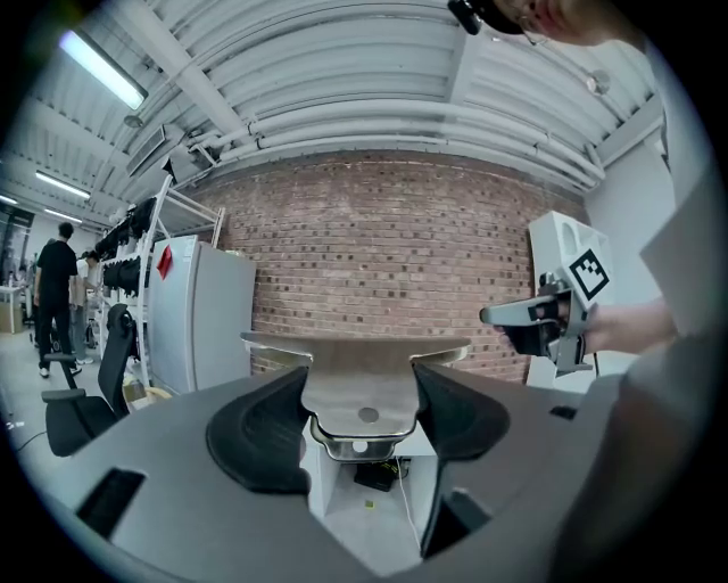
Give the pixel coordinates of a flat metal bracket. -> <358, 382>
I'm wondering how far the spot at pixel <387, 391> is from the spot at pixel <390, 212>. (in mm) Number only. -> 1268
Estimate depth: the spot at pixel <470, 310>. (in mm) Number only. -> 1071
